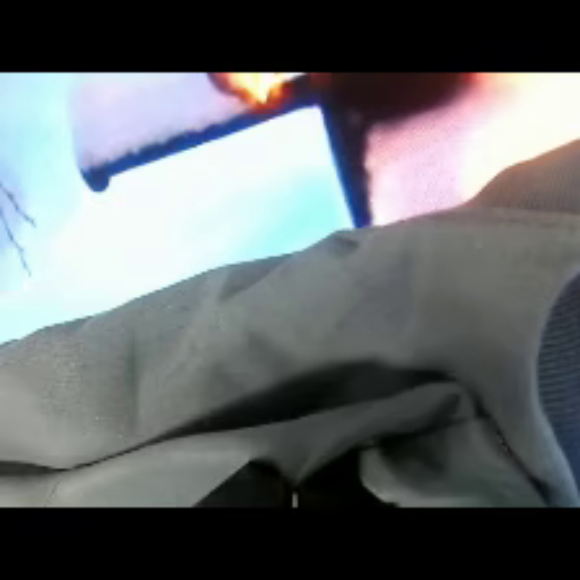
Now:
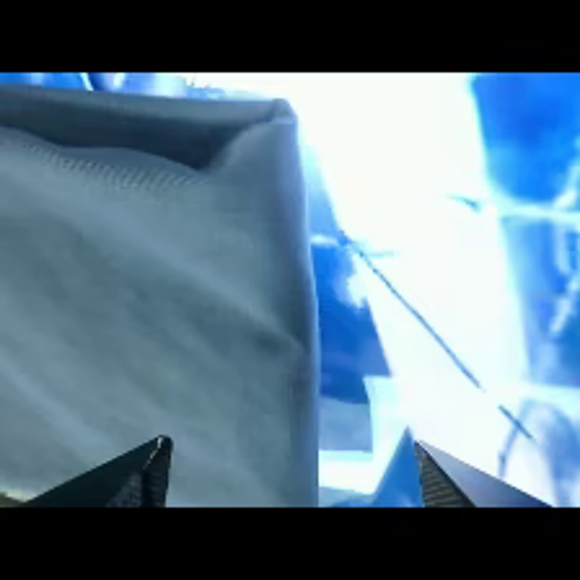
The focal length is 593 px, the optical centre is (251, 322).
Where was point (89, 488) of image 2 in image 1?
on the gripper
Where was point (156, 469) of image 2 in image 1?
on the gripper
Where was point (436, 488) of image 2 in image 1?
on the gripper
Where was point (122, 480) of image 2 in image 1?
on the gripper
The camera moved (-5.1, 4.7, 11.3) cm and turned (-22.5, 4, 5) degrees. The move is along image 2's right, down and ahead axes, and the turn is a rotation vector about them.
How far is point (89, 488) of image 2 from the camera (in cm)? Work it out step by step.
Same point in image 1: it moves with the camera, so can't triangulate
Depth ≈ 14.7 cm
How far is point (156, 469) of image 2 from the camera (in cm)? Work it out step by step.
Same point in image 1: it moves with the camera, so can't triangulate
Depth ≈ 18.0 cm
